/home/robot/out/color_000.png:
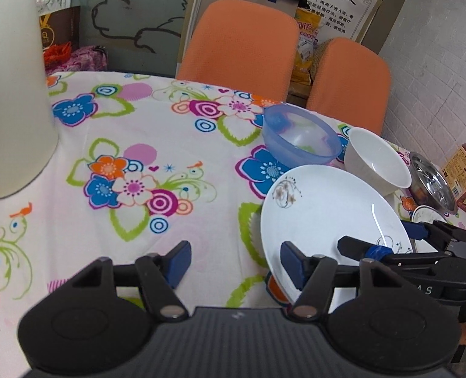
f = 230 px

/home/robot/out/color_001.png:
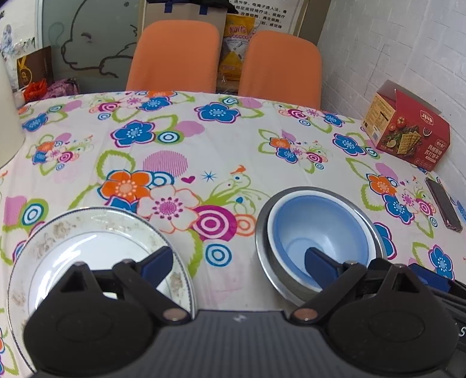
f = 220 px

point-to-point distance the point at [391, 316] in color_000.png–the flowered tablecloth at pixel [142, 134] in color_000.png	0.265 m
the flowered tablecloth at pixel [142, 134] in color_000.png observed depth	0.240 m
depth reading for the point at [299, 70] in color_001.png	0.840 m
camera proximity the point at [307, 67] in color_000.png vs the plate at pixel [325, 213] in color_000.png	The plate at pixel [325, 213] in color_000.png
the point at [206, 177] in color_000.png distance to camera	0.223 m
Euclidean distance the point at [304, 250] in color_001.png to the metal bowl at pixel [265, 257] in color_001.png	0.078 m
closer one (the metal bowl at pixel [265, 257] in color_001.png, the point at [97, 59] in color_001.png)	The metal bowl at pixel [265, 257] in color_001.png
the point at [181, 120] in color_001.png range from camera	0.379 m
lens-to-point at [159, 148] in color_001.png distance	0.316 m
